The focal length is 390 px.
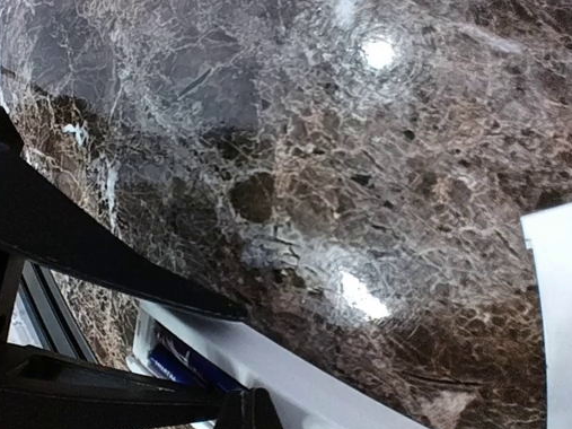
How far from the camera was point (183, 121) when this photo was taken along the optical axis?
13.5cm

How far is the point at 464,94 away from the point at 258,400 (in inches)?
3.50

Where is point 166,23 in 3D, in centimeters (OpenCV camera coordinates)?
(-4.7, -7.8, 13.9)

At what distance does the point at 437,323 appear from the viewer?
92mm

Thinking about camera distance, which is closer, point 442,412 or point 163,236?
point 442,412

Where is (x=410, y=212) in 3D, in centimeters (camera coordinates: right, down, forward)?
(3.2, 0.0, 9.5)

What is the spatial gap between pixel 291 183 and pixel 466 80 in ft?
0.186

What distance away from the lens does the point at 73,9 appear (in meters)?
0.183

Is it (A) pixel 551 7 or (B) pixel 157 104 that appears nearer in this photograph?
(A) pixel 551 7

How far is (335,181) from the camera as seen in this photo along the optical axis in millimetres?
105

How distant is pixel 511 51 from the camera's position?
7.9cm

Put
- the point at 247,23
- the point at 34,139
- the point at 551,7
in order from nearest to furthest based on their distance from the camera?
the point at 551,7
the point at 247,23
the point at 34,139

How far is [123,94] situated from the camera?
0.506 feet

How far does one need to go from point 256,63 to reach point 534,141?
0.277 ft

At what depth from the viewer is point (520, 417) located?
0.079 m

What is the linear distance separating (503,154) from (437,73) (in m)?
0.026

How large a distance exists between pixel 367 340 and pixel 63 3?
0.250m

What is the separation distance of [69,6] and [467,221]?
0.239 m

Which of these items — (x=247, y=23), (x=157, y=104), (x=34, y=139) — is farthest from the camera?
(x=34, y=139)

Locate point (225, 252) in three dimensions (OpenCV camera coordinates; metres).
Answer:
(-0.020, 0.013, 0.126)

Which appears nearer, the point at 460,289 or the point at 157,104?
the point at 460,289

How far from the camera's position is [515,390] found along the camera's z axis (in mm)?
80

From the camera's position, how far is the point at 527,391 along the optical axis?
0.258 feet
